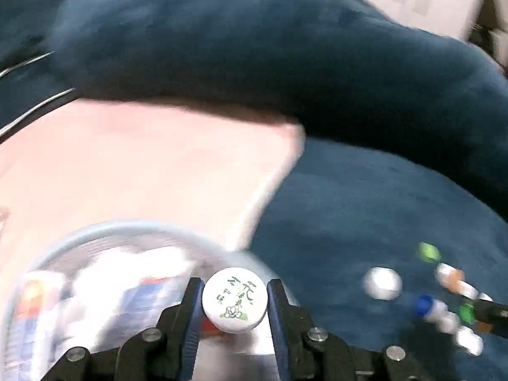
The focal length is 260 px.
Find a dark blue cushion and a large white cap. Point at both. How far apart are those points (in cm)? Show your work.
Dark blue cushion: at (202, 28), depth ≈ 32.9 cm
Large white cap: at (233, 294), depth ≈ 11.3 cm
Offset in the image plane ≈ 34.5 cm
Depth offset = 32.9 − 11.3 = 21.6 cm
Distance = √(offset in the image plane² + depth offset²) = √(34.5² + 21.6²) = 40.7 cm
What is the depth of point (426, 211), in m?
0.389
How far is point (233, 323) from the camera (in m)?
0.106
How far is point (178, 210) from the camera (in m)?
0.312
